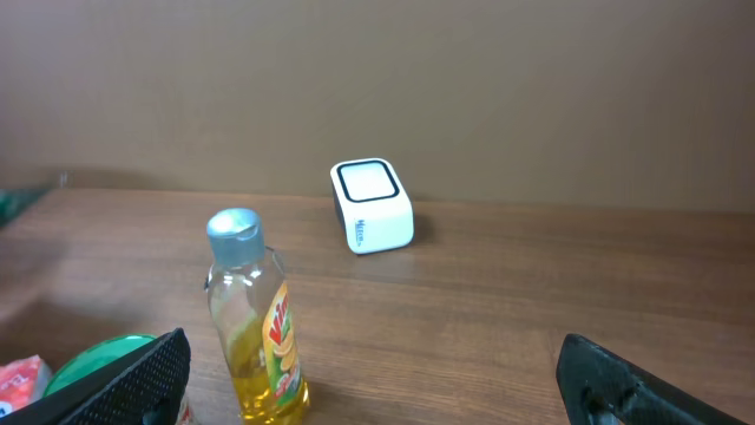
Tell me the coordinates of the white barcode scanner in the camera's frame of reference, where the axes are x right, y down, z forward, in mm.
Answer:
(0, -8, 483)
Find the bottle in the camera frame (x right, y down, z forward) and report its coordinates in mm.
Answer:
(-74, 46, 226)
